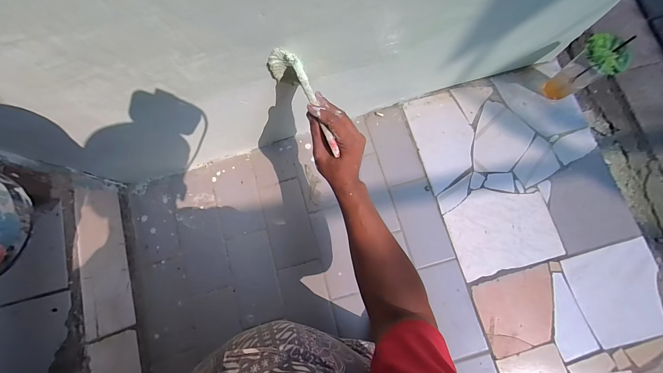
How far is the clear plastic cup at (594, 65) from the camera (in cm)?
67.7
